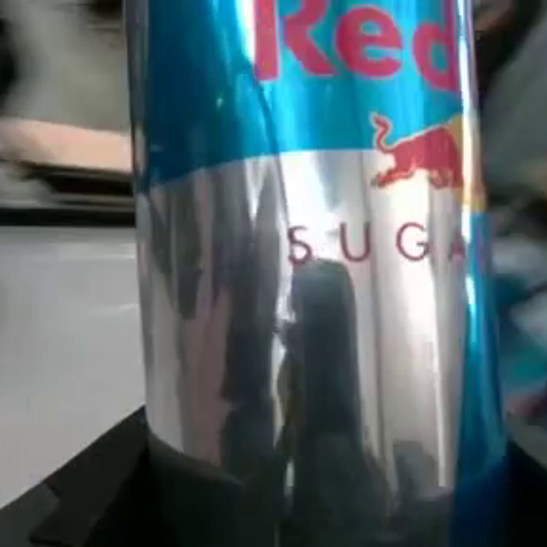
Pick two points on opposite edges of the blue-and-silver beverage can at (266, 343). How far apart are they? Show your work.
Real size ≈ 4.7 cm
Edge pixels: (143, 352), (492, 328)
Apparent size = sqrt((492 - 143)^2 + (352 - 328)^2) = 350 px
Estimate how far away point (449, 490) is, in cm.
7.6
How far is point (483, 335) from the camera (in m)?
0.08
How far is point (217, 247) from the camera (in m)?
0.08
